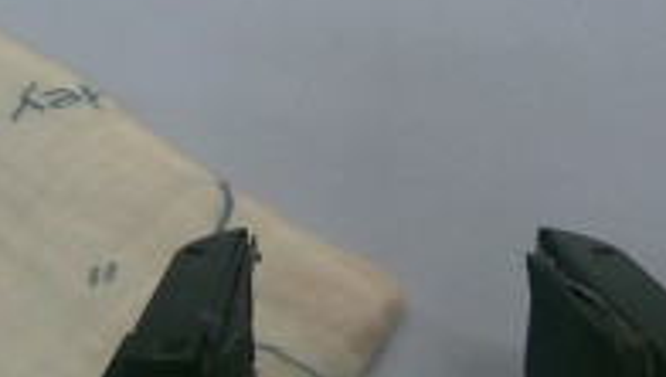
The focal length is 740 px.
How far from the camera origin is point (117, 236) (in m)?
0.145

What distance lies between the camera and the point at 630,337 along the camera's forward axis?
7.3 centimetres

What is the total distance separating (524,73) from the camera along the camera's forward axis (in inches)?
6.25

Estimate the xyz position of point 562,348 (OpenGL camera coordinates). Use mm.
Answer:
(27, -19, -85)

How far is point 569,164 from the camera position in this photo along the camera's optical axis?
14.5 centimetres

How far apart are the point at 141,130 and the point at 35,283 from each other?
3.9 centimetres

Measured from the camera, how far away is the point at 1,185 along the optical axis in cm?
15.5

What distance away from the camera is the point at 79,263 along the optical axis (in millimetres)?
143

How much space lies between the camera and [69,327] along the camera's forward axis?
136 mm

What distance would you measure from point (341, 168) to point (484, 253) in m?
0.033

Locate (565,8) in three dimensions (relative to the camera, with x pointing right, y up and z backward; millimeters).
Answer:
(52, 40, -168)

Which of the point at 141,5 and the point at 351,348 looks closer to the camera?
the point at 351,348

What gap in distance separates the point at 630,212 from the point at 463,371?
45 mm

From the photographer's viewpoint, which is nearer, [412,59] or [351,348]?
[351,348]

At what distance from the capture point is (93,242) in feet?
0.477

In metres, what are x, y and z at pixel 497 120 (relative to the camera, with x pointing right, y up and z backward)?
(0.034, 0.014, -0.152)

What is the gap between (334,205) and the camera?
5.69 inches

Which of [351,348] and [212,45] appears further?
[212,45]

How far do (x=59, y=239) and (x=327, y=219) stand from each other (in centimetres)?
5.4

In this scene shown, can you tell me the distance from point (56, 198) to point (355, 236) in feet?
0.206
